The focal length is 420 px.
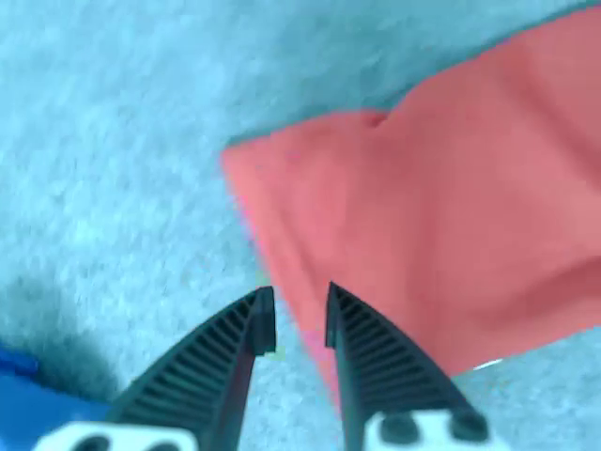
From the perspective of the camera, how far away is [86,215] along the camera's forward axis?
209 mm

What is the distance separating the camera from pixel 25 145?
20.2 cm

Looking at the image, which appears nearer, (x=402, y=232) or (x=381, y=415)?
(x=381, y=415)

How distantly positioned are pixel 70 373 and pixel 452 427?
0.22m

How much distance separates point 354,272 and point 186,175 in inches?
3.66

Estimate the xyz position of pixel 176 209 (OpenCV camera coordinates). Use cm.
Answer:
(-6.0, -0.9, 20.8)

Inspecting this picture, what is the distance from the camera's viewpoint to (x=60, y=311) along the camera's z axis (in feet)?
0.72

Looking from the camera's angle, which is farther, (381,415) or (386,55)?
(386,55)

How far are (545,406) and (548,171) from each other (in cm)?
13.0

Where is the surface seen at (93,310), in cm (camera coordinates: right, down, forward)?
(-10.5, 4.3, 21.8)

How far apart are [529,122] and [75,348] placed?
24.6 cm

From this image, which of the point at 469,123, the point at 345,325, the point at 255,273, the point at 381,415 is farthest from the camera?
the point at 255,273

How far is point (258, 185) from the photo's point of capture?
0.629 ft

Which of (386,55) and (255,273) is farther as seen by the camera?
(255,273)

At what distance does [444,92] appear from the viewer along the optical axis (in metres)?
0.19

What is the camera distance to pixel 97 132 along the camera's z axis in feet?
0.66

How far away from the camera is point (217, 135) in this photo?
0.20 metres

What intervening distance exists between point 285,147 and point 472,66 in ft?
0.29

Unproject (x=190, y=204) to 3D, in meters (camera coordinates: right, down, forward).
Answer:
(-0.053, -0.011, 0.207)

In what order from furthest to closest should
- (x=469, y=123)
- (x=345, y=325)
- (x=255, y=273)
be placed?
(x=255, y=273) > (x=469, y=123) > (x=345, y=325)

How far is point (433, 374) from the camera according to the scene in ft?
0.29

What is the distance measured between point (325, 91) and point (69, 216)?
138 millimetres

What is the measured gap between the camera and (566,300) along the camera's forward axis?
19.9 centimetres
